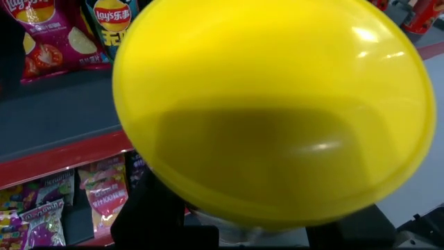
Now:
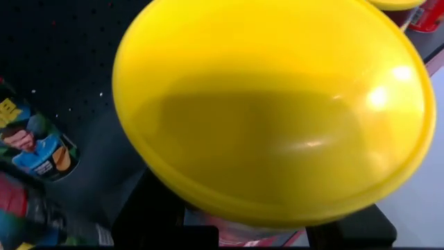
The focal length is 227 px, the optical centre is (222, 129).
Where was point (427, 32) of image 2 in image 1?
[418, 33]
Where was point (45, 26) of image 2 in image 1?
out of view
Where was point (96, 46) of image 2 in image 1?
out of view
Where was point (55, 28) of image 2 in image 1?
out of view
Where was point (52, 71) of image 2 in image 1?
out of view
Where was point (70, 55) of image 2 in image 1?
out of view
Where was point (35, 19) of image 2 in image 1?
out of view
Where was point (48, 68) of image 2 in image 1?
out of view
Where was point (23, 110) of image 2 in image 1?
out of view
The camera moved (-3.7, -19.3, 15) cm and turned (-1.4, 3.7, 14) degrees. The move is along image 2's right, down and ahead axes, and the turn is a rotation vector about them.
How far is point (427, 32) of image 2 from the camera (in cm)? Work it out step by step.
Match in image 1: (418, 33)
Lens distortion: small
Corrected for the turn = (418, 33) rotated by (1.4, -3.7, -14) degrees = (368, -10)
Disparity in x = 368 − 427 = -59 px
Pixels from centre = 368 − 222 = 146 px
Depth = (focal length × move right − pixels from centre × move ahead) / disparity = (227 × (-3.7) − 146 × 15) / (-59) = (-839.9 − 2190) / (-59) = -3029.9 / (-59) = 51.4 cm
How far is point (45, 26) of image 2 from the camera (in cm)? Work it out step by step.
Match in image 1: out of view, so can't triangulate
Depth ≈ 30.0 cm
